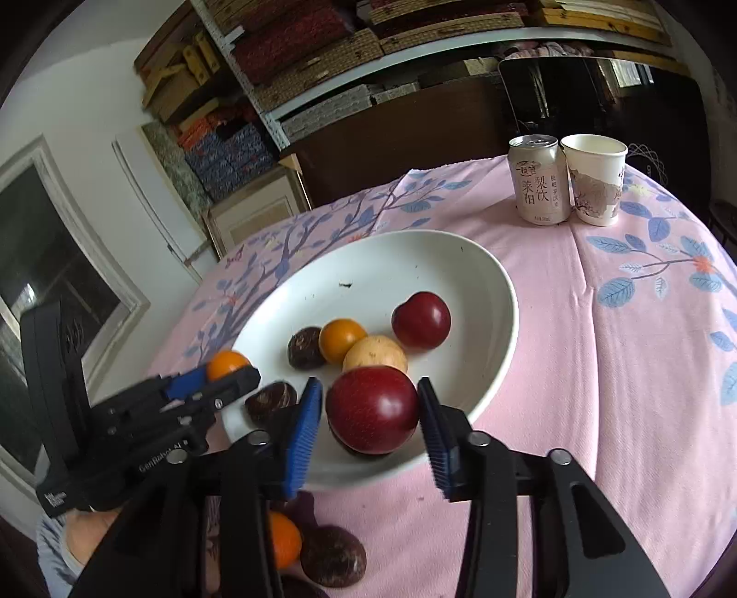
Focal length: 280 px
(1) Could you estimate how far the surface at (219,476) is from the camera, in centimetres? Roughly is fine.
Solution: 6
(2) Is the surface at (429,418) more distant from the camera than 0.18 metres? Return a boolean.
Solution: False
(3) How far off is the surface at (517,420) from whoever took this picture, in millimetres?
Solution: 146
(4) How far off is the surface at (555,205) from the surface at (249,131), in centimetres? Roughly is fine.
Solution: 134
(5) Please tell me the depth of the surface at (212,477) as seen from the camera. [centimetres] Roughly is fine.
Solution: 6
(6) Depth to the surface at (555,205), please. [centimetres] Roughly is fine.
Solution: 23
